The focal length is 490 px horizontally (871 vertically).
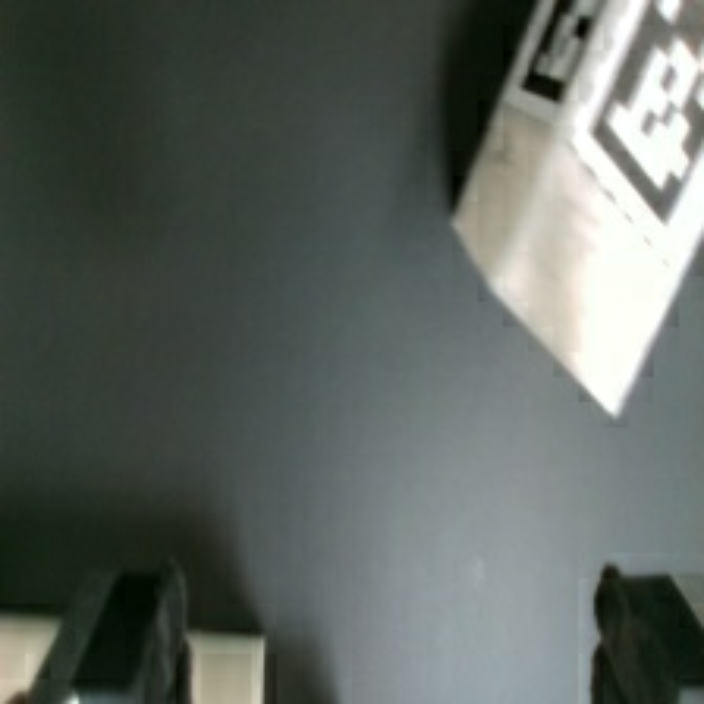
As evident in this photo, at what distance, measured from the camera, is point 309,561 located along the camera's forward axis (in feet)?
0.43

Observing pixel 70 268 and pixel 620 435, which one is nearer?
pixel 70 268

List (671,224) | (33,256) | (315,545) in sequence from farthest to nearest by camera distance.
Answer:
(315,545)
(33,256)
(671,224)

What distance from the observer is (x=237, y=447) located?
0.12 meters

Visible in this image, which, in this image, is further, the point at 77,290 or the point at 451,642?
the point at 451,642

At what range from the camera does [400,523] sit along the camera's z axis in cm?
13.2

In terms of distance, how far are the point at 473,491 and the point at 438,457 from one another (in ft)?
0.04

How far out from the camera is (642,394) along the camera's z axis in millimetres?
130

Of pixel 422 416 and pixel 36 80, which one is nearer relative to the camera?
pixel 36 80

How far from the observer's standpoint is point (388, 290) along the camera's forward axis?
0.12m

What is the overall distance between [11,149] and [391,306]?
0.279 feet

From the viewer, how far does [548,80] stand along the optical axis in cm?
9.3

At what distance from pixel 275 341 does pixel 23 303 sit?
56 millimetres

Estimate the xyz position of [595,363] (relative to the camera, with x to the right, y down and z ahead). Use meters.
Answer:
(0.044, 0.002, 0.092)

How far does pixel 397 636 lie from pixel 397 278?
0.06 metres

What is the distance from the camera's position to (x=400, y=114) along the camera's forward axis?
11.1cm

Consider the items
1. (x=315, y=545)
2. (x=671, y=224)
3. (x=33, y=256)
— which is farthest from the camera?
(x=315, y=545)

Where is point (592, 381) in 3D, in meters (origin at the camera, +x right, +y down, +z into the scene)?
(0.044, 0.004, 0.093)

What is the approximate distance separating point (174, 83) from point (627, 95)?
0.287ft

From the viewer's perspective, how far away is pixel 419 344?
12.2 centimetres

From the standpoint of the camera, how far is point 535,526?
0.14 meters

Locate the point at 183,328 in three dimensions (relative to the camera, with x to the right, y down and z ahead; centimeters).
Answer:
(-4.1, -0.2, 11.7)
